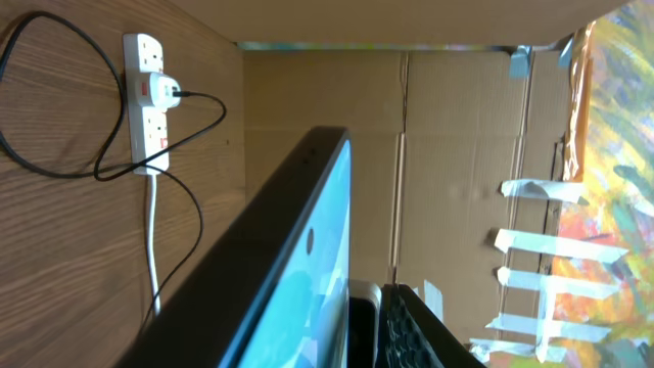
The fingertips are 34 cm off the table.
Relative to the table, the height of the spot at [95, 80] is 0 cm.
